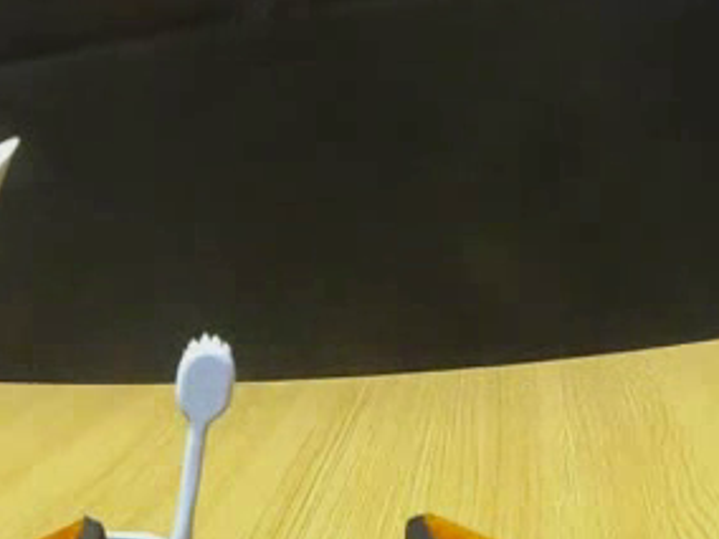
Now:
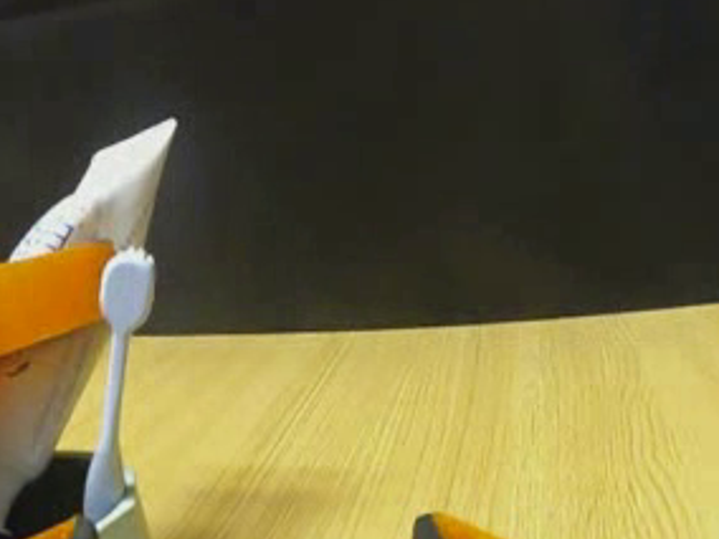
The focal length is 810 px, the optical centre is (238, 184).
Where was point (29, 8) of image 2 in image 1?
[33, 52]
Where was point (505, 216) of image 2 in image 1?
[524, 256]
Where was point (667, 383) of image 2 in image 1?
[695, 421]
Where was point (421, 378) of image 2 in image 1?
[448, 423]
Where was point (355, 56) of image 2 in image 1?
[372, 98]
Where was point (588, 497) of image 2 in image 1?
out of view
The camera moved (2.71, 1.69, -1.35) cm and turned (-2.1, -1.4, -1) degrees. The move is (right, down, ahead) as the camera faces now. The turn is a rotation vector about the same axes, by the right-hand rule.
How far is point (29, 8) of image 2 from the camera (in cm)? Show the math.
Same point in image 1: (33, 52)
Lens distortion: too large to triangulate
Estimated depth: about 66.1 cm
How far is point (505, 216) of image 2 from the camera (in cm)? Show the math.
Same point in image 1: (524, 256)
Lens distortion: too large to triangulate
Estimated depth: about 59.6 cm
